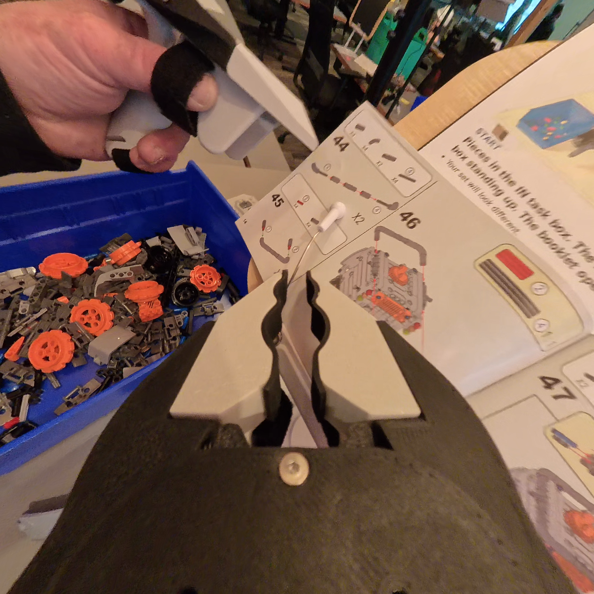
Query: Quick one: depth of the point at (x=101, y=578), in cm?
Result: around 3.7 cm
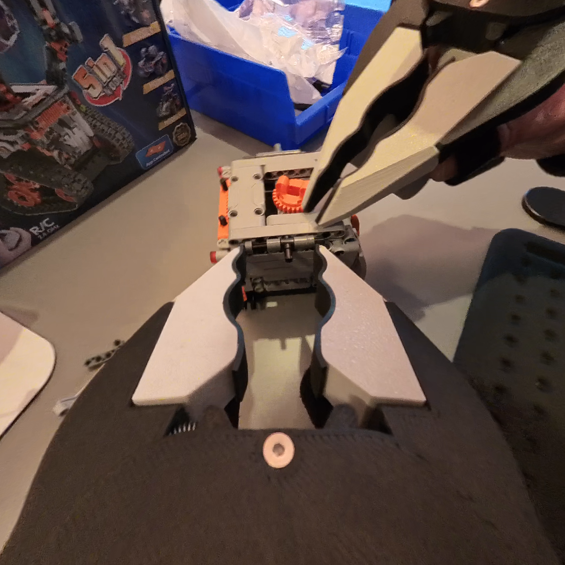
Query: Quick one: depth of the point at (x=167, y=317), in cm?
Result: around 8.6 cm
